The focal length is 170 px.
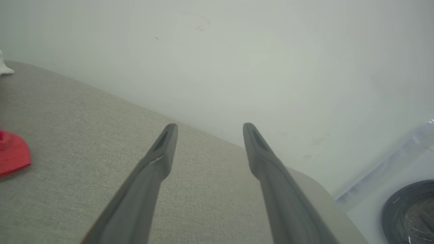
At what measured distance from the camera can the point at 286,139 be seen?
0.77 metres

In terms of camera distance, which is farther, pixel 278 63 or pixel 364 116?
pixel 364 116

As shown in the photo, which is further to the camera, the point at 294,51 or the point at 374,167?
the point at 374,167

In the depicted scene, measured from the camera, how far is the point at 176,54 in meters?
0.54

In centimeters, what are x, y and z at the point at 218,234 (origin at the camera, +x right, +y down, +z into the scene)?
(0.3, 17.9, 24.6)

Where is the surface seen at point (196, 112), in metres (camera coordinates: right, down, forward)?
(-0.080, -0.019, 0.643)

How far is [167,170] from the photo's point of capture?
3.30 inches

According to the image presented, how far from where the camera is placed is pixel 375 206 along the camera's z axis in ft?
3.01

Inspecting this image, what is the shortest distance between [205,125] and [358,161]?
36.91 inches

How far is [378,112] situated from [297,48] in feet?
1.97

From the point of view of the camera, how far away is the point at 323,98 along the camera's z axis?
0.70 meters

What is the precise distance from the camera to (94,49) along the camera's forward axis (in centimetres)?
49.7

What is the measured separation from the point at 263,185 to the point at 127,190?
0.06 metres

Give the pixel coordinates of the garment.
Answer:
(14, 154)

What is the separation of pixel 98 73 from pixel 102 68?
20 millimetres

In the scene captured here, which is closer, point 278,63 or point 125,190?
point 125,190

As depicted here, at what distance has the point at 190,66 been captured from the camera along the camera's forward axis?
564 mm

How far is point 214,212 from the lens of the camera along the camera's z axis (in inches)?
10.81
